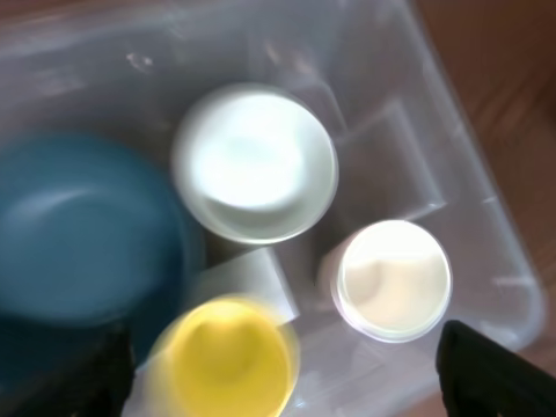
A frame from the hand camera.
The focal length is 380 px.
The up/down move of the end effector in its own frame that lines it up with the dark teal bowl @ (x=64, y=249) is 85 mm down.
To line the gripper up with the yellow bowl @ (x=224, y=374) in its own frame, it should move 30 mm left and 112 mm down.
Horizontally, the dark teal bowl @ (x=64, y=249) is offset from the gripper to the left.
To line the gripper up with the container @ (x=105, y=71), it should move 118 mm left and 44 mm up.
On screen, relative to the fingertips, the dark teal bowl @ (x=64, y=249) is higher.
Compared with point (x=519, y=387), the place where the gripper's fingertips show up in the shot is higher.
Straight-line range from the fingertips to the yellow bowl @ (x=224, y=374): 143 mm.
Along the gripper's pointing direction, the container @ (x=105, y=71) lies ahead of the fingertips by 203 mm.
